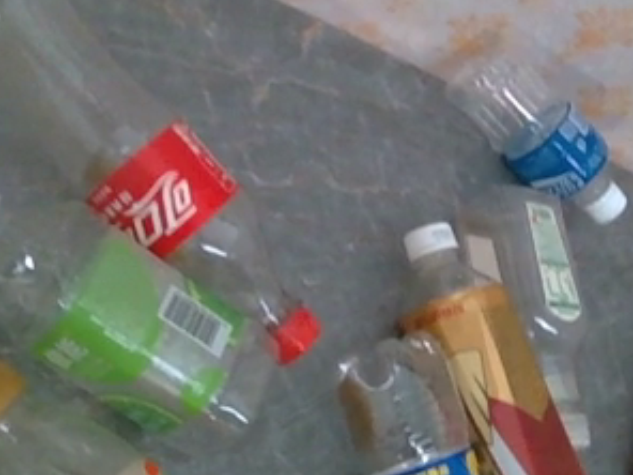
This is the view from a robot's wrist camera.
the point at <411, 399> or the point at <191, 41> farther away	The point at <191, 41>.
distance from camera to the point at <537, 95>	0.605 m.
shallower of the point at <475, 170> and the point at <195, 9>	The point at <195, 9>.
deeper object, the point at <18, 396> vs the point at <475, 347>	The point at <475, 347>.
